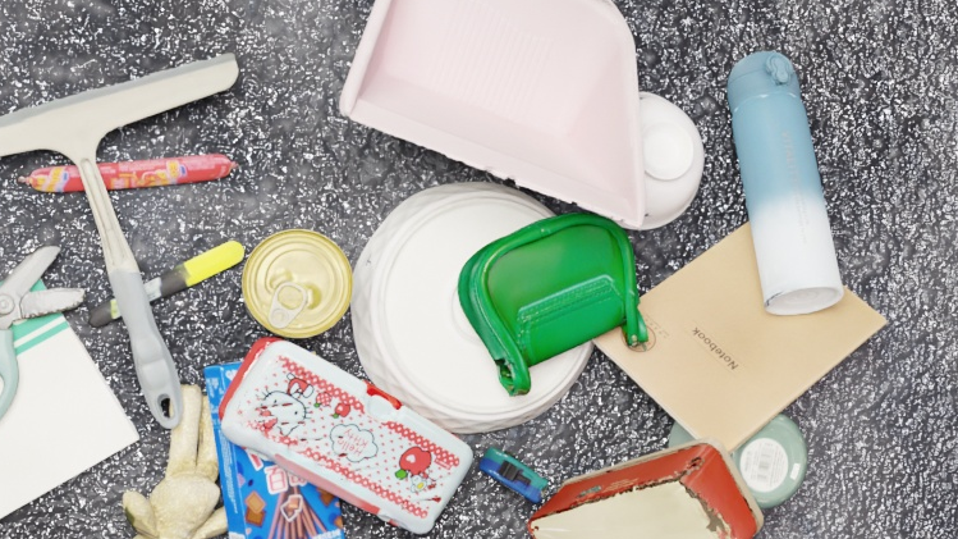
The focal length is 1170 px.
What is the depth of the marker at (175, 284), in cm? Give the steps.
Edges: (88, 321), (243, 247)
True size across the line of sight ≈ 12.9 cm
Size in the image = √((243 - 88)² + (321 - 247)²) = 172 px
Depth = focal length · true size / size in the image = 1170 · 12.9 / 172 = 87.8 cm
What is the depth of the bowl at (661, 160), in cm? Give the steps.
Edges: (661, 96), (648, 229)
True size across the line of sight ≈ 11.1 cm
Size in the image = √((661 - 648)² + (229 - 96)²) = 134 px
Depth = focal length · true size / size in the image = 1170 · 11.1 / 134 = 96.9 cm
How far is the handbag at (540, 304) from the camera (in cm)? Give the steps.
Edges: (465, 316), (632, 247)
True size across the line of sight ≈ 13.7 cm
Size in the image = √((632 - 465)² + (316 - 247)²) = 181 px
Depth = focal length · true size / size in the image = 1170 · 13.7 / 181 = 88.6 cm
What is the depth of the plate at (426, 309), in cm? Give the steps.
Edges: (475, 181), (473, 434)
True size across the line of sight ≈ 20.1 cm
Size in the image = √((475 - 473)² + (434 - 181)²) = 253 px
Depth = focal length · true size / size in the image = 1170 · 20.1 / 253 = 93.0 cm
